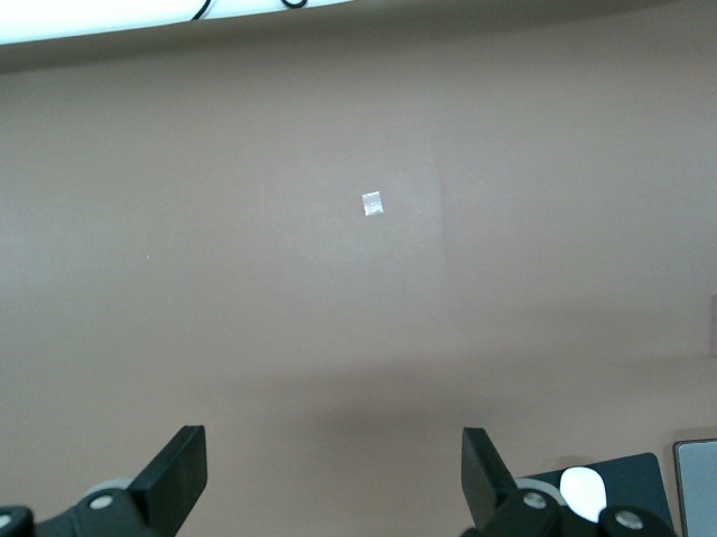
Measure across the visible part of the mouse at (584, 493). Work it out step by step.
Actual span ~ 5.7 cm
Edges: (560, 493), (605, 493)
Apparent span = 605 - 560 = 45 px
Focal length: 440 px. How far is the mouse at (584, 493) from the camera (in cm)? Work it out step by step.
Depth = focal length * actual span / apparent span = 440 * 5.7 / 45 = 55.7 cm
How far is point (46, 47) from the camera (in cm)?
60.3
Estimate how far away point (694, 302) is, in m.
0.571
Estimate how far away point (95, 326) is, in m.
0.620
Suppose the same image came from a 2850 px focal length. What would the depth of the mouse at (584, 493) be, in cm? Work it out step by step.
Depth = focal length * actual span / apparent span = 2850 * 5.7 / 45 = 361.0 cm
